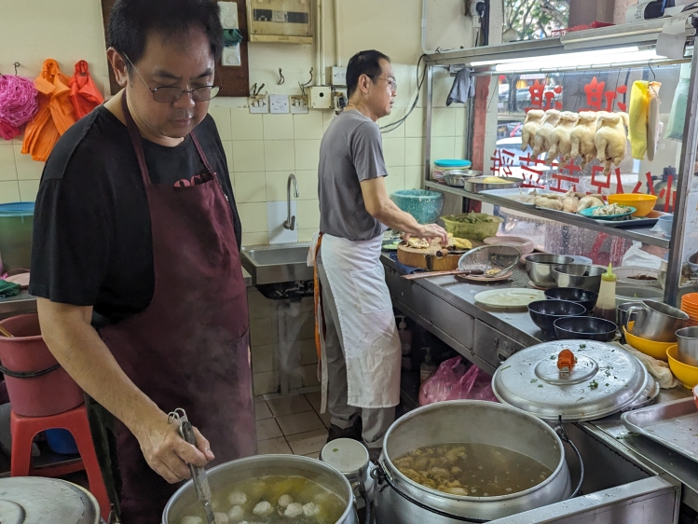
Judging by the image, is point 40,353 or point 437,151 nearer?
point 40,353

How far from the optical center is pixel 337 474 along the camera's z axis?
110cm

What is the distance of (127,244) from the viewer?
153cm

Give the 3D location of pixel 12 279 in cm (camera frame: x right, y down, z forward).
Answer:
(-173, 9, 319)

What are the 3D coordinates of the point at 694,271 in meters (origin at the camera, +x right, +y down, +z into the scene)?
(1.35, 0.04, 2.23)

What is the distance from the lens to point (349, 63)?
3157 millimetres

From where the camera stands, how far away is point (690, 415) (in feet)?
5.21

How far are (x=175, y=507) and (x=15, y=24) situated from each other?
3179 mm

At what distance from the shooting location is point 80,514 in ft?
3.32

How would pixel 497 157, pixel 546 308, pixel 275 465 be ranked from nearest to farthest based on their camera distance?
pixel 275 465 < pixel 546 308 < pixel 497 157

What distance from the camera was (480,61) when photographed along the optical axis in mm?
3532

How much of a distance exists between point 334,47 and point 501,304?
216cm

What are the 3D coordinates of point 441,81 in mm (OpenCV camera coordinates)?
(652, -1269, 4142)

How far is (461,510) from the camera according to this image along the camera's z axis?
109 cm

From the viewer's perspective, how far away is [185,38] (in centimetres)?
142

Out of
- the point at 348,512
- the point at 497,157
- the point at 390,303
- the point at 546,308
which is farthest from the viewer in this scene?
the point at 497,157

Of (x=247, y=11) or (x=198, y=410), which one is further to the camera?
(x=247, y=11)

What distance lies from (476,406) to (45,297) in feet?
3.34

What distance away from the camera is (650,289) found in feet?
8.19

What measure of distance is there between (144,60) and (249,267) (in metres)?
2.36

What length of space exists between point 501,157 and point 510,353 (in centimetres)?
201

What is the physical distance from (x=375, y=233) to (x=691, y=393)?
1.78m

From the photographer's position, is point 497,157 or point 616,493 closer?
point 616,493
